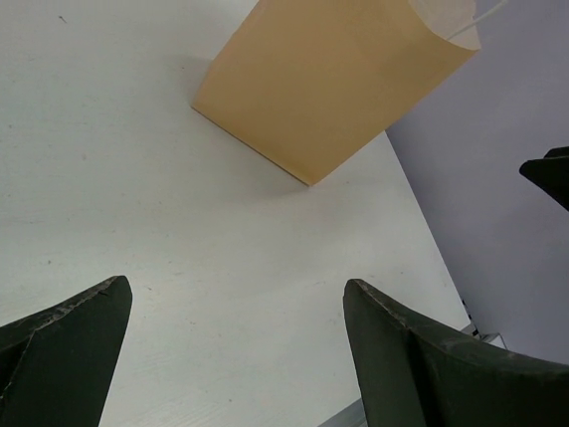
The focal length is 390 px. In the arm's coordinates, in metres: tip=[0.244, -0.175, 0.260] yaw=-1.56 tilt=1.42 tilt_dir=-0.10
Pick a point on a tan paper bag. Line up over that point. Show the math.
Tan paper bag: pixel (312, 77)
Going straight down, the gripper lands at: (76, 374)
Offset right in the image ≈ 0.142 m
Offset up in the image ≈ 0.302 m
Image right, in the arm's axes = (cos(yaw), sin(yaw)) = (cos(-1.56), sin(-1.56)) = (0.011, -1.000)
Image up, in the arm's axes = (-sin(yaw), cos(yaw)) = (1.000, 0.011)
Move = offset right × image right + offset up × image up = 0.142 × (0.011, -1.000) + 0.302 × (1.000, 0.011) = (0.304, -0.139) m
Goal = tip + move = (0.244, -0.175) + (0.304, -0.139) = (0.548, -0.314) m
Length of the move = √(0.304² + (-0.139)²) = 0.334 m
Lined up already (within 0.02 m)? 0.334 ≥ 0.02, so no
